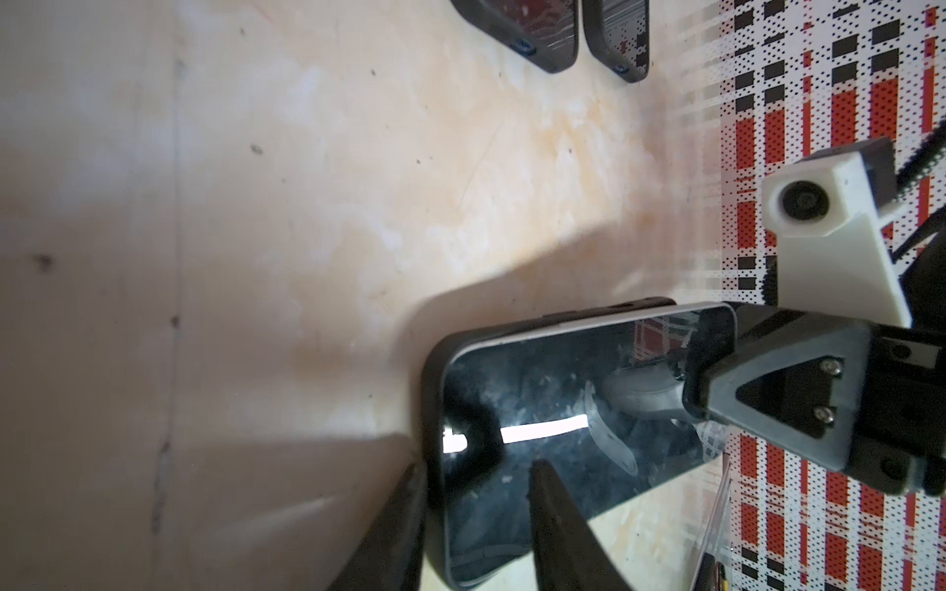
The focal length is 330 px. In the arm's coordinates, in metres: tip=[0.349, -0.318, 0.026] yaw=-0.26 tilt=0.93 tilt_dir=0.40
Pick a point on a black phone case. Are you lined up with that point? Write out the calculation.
Black phone case: pixel (432, 389)
Going straight down, the gripper lands at: (471, 482)
Gap right in the picture ≈ -0.010 m
Gap up in the picture ≈ 0.025 m
Picture right, in the arm's axes = (cos(yaw), sin(yaw)) = (cos(-0.26), sin(-0.26)) = (0.966, -0.257)
Picture up, in the arm's axes = (-sin(yaw), cos(yaw)) = (0.257, 0.966)
Move = gap right × picture right + gap up × picture up = -0.010 × (0.966, -0.257) + 0.025 × (0.257, 0.966) = (-0.003, 0.027) m
New position = tip + move = (0.349, -0.318) + (-0.003, 0.027) = (0.346, -0.291) m
Distance to move = √((-0.003)² + 0.027²) = 0.027 m
Lined up (within 0.02 m)? 0.027 ≥ 0.02, so no
